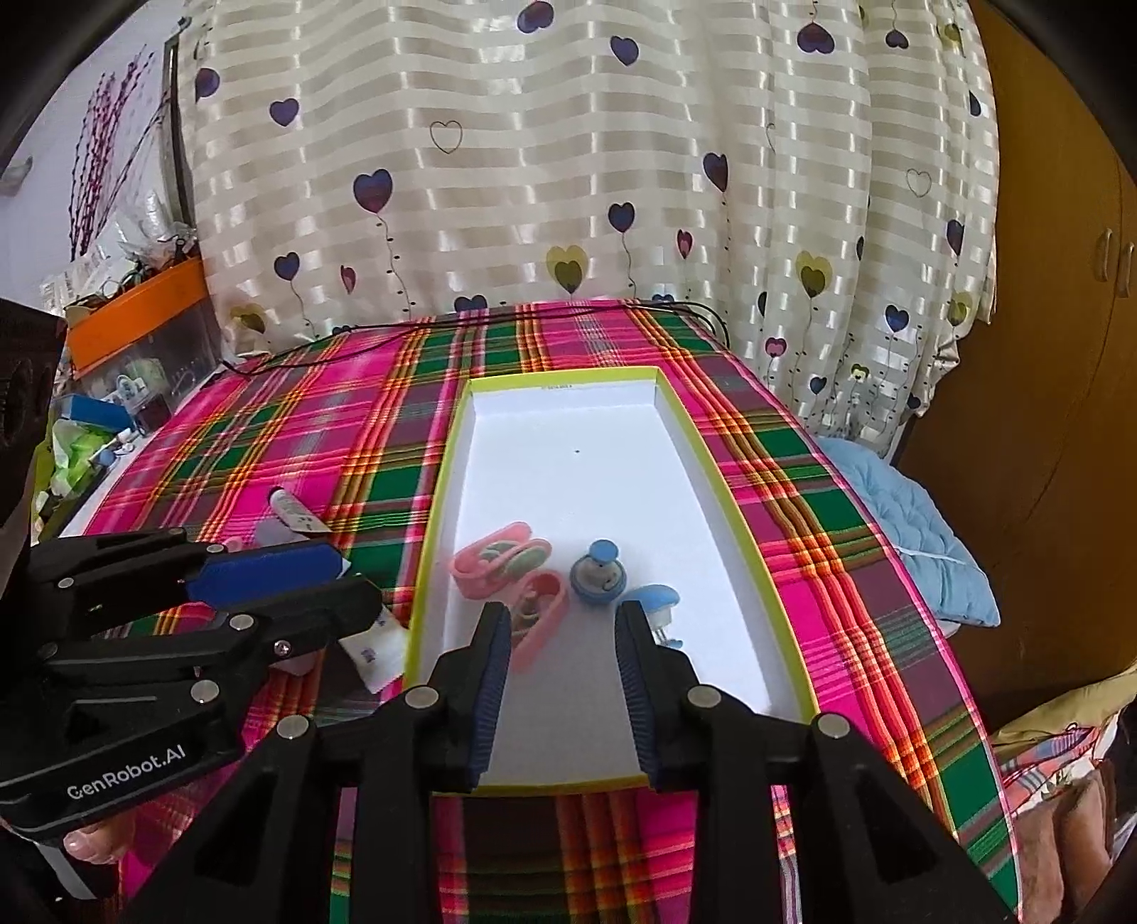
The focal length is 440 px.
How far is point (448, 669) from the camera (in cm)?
9.0
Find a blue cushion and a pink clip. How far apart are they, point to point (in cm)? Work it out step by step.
Blue cushion: at (886, 498), depth ≈ 62.4 cm
Pink clip: at (499, 559), depth ≈ 20.8 cm
Gap across the image ≈ 60.6 cm
Depth gap = 62.4 - 20.8 = 41.6 cm
Total distance = sqrt(gap across the image^2 + depth gap^2) = sqrt(60.6^2 + 41.6^2) = 73.5 cm
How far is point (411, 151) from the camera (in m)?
0.41
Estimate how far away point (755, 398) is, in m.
0.35
